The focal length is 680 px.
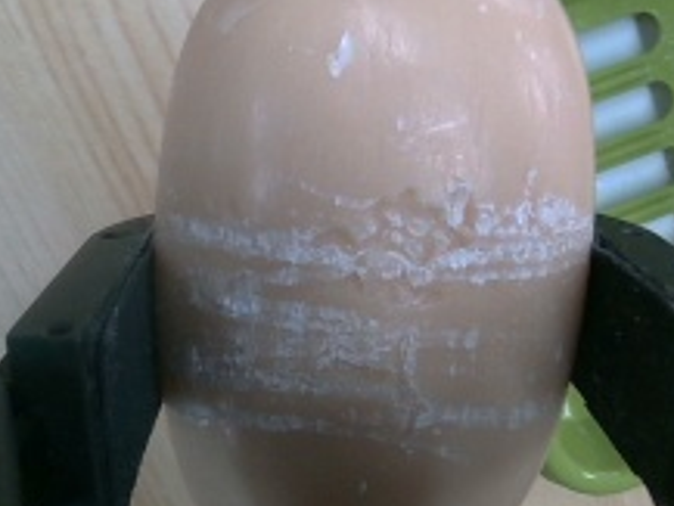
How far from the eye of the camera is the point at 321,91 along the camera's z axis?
7.1 cm

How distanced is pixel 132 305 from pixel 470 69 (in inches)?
1.79

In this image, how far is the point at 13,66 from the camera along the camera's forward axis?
0.502 feet

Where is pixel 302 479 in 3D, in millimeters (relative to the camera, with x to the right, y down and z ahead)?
(-4, 27, 81)

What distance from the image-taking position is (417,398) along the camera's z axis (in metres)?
0.077

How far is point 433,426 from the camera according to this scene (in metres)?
0.078

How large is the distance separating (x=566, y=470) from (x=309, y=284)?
0.364 feet

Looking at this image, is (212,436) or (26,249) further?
(26,249)

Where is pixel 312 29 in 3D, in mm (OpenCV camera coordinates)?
(-3, -24, 71)

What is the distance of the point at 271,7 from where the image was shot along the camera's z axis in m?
0.073

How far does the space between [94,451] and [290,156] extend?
0.036 metres

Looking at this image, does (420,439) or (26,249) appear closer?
(420,439)

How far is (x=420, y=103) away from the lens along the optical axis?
71 mm

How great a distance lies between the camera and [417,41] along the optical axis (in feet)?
0.233

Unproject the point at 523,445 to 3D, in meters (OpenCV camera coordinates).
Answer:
(0.023, 0.024, 0.084)

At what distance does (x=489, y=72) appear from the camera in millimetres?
72

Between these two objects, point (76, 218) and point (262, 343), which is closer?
point (262, 343)

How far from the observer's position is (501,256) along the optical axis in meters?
0.075

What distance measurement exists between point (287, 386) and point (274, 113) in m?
0.030

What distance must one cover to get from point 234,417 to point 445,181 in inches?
1.44

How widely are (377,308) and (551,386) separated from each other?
1.04 inches
